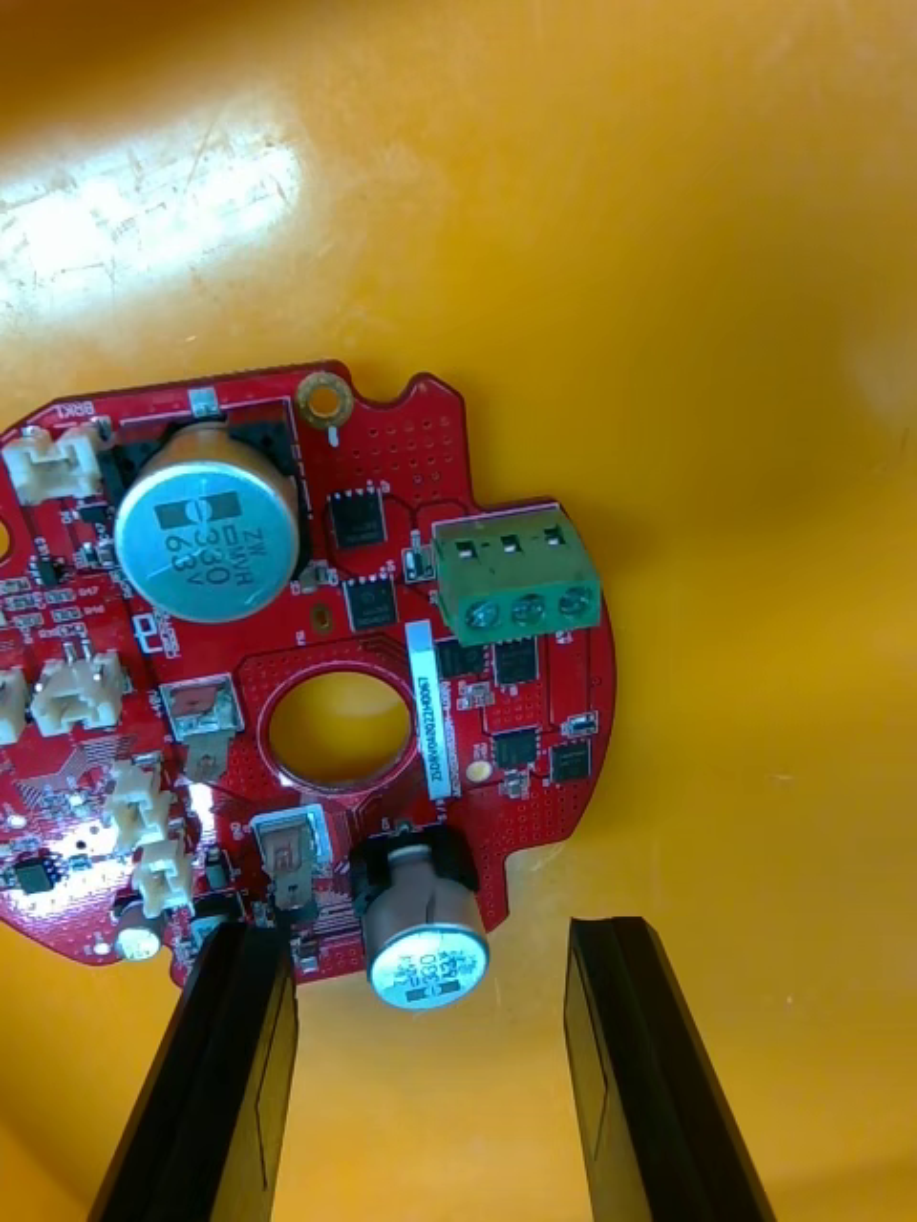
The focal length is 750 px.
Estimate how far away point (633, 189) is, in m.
0.08
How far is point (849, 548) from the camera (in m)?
0.10
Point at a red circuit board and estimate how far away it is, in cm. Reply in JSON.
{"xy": [419, 455], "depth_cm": 8.3}
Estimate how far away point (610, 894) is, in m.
0.12
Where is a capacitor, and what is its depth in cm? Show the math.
Location: (209, 524)
Edge pixels: (142, 468), (277, 595)
Apparent size = √((277 - 142)² + (595 - 468)²) = 185 px
Real size ≈ 1.7 cm
Distance = focal length · real size / apparent size = 750 · 1.7 / 185 = 6.9 cm
